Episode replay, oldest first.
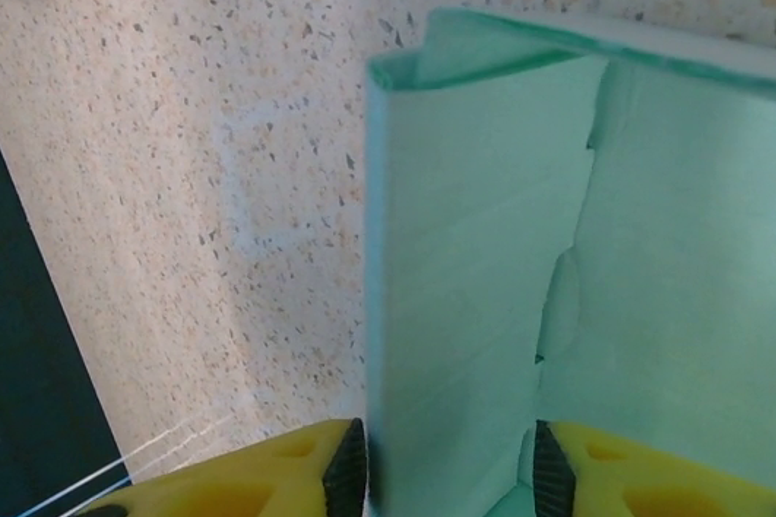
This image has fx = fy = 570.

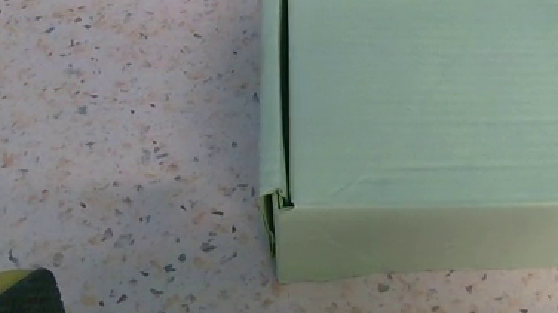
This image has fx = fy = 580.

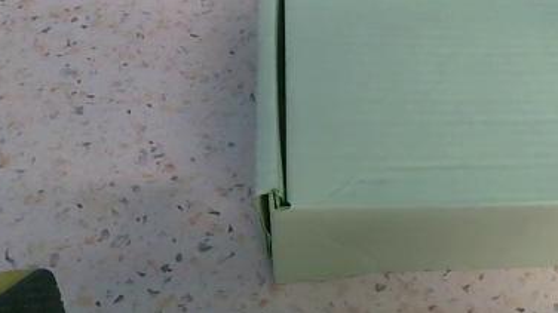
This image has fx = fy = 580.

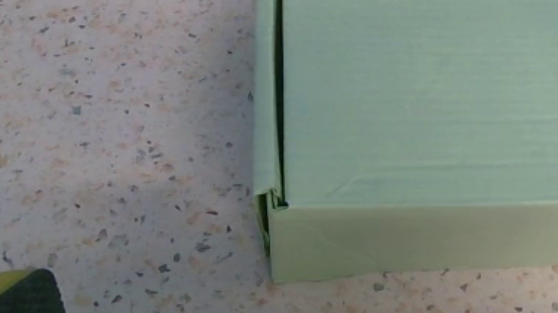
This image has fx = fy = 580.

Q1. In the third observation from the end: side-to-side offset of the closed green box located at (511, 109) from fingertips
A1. That's 4.7 centimeters to the right.

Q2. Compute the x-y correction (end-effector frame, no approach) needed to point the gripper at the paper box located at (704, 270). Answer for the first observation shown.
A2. 3.9 centimeters to the right and 3.0 centimeters up should do it.

